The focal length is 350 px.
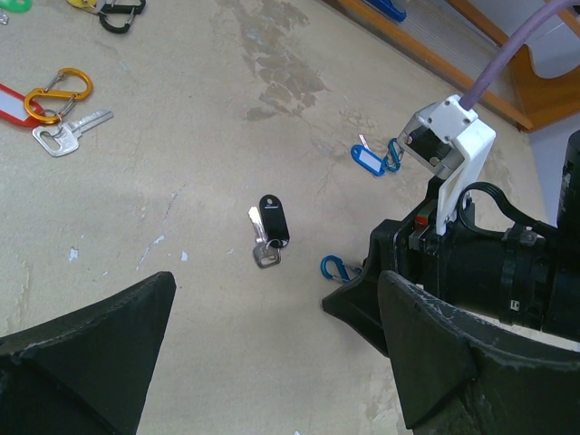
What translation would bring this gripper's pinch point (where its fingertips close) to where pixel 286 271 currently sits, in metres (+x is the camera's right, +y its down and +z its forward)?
(0.001, 0.019, 0.158)

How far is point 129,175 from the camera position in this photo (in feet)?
0.84

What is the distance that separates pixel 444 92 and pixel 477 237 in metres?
0.39

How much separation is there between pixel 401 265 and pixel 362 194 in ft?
0.55

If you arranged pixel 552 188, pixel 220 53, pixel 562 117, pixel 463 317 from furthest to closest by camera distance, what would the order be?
pixel 552 188, pixel 562 117, pixel 220 53, pixel 463 317

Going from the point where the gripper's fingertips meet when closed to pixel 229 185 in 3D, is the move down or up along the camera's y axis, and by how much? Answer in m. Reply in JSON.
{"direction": "up", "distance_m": 0.055}

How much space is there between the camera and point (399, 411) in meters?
0.33

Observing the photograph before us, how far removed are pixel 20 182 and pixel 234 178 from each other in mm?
147

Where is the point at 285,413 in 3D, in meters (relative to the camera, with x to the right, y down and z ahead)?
(-0.007, 0.151, 0.274)

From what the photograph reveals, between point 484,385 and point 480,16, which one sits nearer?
point 484,385

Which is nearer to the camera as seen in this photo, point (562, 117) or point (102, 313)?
point (102, 313)

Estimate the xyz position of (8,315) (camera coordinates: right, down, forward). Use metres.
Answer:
(-0.165, 0.055, 0.201)

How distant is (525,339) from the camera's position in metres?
0.08

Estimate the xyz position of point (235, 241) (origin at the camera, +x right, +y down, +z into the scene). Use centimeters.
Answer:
(-4.8, 1.7, 28.8)

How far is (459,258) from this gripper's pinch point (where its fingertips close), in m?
0.13

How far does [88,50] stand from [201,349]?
23.8 cm

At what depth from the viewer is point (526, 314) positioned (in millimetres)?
200

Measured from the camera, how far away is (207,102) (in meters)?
0.31

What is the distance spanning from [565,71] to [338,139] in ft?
1.65

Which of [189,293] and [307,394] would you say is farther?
[307,394]

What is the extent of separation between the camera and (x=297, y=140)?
0.35 m

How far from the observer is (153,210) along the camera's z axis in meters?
0.26

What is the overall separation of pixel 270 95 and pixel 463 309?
0.26m

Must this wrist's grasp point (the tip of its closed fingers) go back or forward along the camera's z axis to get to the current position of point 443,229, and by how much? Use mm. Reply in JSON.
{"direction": "forward", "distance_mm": 70}

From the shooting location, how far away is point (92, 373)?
8.7 centimetres

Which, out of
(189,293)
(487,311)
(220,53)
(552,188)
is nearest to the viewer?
(487,311)

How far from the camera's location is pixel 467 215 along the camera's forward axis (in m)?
0.24
